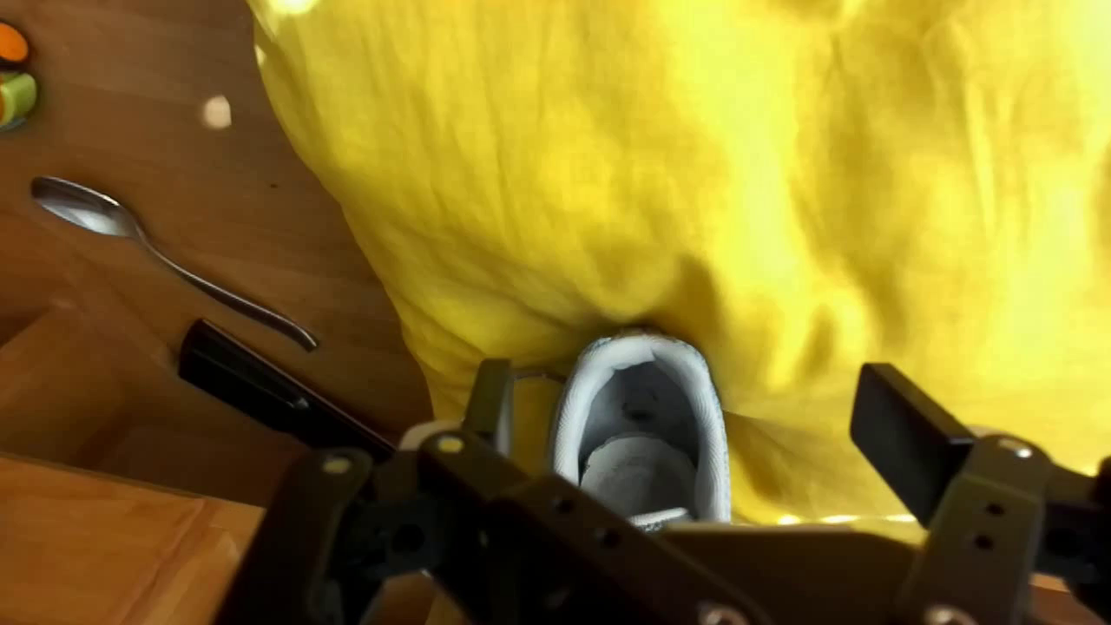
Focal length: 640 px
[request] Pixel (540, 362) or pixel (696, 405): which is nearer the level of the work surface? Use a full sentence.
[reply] The one that's lower is pixel (540, 362).
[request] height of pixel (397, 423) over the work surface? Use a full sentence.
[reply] Measured up from the work surface, pixel (397, 423) is at 0.0 in.
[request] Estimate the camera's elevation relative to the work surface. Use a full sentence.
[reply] The lens's height over the work surface is 13.7 in.
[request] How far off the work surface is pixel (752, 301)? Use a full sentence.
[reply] Pixel (752, 301) is 5.8 in above the work surface.
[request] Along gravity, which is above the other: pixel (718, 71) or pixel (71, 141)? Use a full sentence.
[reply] Of pixel (718, 71) and pixel (71, 141), pixel (718, 71) is higher.
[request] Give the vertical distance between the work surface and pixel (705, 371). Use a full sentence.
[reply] Pixel (705, 371) is 5.8 in above the work surface.
